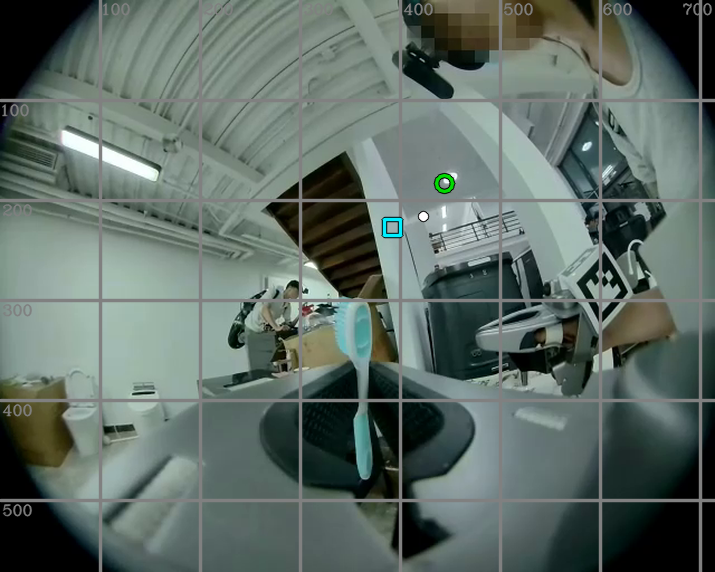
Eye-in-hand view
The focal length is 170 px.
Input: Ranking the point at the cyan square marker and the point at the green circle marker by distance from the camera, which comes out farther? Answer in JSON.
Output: {"answer": "point at the green circle marker"}
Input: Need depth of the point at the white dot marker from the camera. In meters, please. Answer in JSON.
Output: {"answer_m": 6.60}
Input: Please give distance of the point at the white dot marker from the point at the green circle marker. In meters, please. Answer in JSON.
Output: {"answer_m": 1.73}
